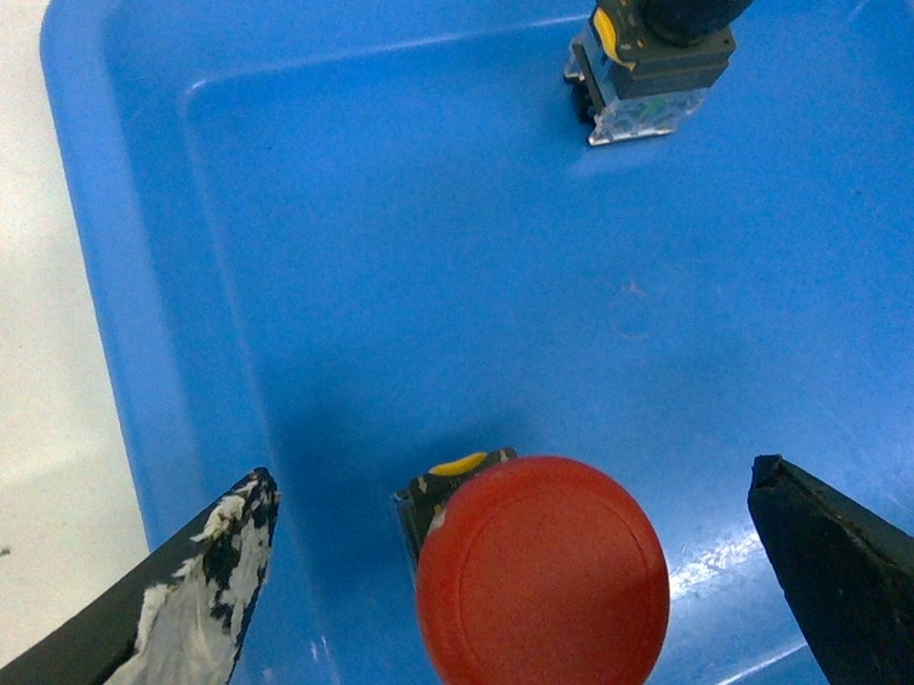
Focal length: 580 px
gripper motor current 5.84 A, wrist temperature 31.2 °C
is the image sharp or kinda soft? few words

A bit soft and grainy

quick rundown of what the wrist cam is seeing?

The camera looks down into a blue container on a pale surface, with two dark gripper fingertips at the lower left and right. A round red part on a black base sits between the fingers. Another part with a black and clear housing is near the top edge.

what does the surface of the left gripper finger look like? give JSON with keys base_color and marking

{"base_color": "black", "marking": "irregular whitish patches"}

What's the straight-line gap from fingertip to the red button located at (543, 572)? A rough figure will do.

2 centimeters

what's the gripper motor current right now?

The gripper motor current is 5.84 A.

